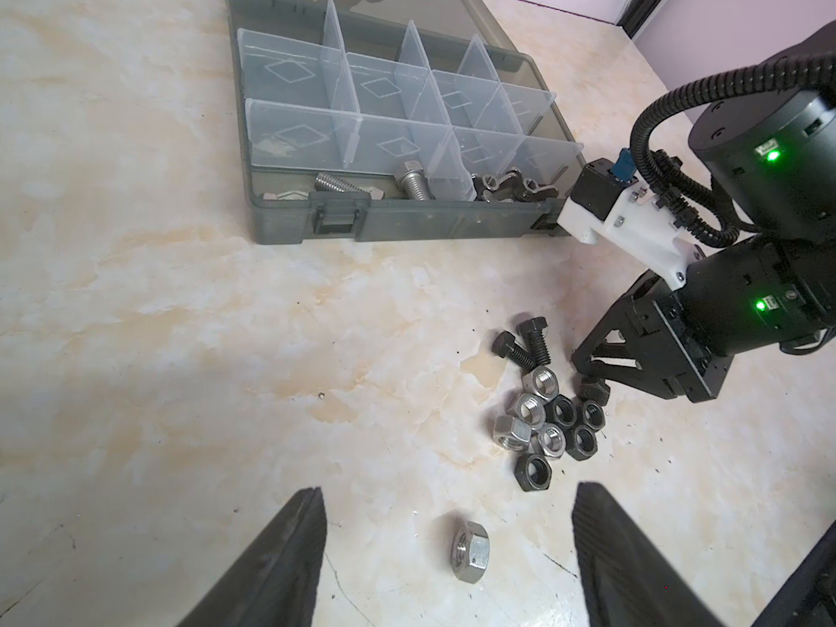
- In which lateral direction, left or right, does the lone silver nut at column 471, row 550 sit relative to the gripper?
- Right
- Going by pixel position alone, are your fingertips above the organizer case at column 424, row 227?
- No
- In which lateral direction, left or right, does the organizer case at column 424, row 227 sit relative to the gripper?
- Left
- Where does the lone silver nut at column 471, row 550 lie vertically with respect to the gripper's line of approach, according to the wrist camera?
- Down by 130 millimeters
